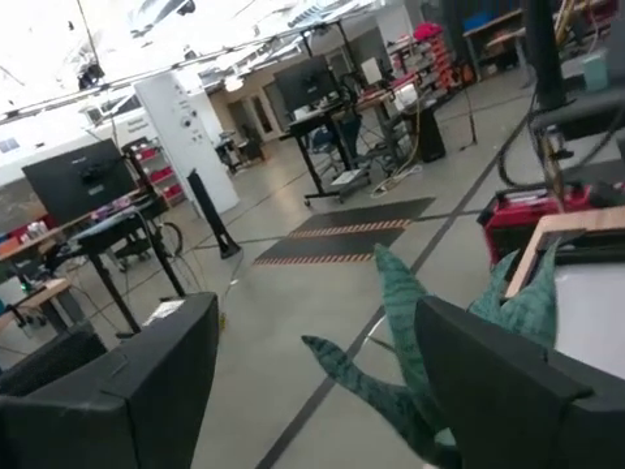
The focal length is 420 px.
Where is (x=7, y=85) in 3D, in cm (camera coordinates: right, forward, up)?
(-314.7, 409.5, 153.9)

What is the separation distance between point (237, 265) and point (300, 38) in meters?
3.045

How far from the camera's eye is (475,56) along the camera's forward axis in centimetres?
548.2

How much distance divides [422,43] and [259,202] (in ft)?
8.512

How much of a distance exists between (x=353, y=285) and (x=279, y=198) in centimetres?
267.6

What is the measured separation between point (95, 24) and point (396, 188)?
3.374 meters

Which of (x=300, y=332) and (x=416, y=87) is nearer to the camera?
(x=300, y=332)

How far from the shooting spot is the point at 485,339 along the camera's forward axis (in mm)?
82

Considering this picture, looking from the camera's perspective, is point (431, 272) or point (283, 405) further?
point (431, 272)

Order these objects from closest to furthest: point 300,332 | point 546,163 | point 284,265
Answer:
1. point 546,163
2. point 300,332
3. point 284,265

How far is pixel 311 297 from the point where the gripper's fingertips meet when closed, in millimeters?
2660

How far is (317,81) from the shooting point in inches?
157.11

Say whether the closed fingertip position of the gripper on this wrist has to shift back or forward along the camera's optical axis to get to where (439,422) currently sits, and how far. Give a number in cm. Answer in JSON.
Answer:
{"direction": "forward", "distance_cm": 17.7}

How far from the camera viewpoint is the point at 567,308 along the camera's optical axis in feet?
1.804

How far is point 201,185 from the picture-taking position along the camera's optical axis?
12.718 feet

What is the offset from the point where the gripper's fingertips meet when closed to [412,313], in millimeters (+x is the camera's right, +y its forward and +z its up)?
(73, 214, -39)

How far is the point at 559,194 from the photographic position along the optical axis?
3.512ft

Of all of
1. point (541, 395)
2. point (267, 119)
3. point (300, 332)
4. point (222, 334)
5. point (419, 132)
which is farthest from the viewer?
point (267, 119)

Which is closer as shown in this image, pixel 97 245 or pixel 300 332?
pixel 300 332

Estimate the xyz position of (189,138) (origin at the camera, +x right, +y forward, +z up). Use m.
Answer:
(-1.412, 4.739, 1.094)

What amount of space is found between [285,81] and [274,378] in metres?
2.807

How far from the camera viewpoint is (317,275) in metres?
2.998

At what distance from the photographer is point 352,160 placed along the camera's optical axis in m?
4.456

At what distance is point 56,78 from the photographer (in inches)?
171.08

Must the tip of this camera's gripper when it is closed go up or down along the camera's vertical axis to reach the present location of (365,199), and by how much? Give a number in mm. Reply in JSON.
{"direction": "up", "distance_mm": 347}

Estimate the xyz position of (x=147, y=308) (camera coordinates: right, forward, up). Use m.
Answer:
(-1.375, 3.411, -0.613)

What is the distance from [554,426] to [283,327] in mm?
2539
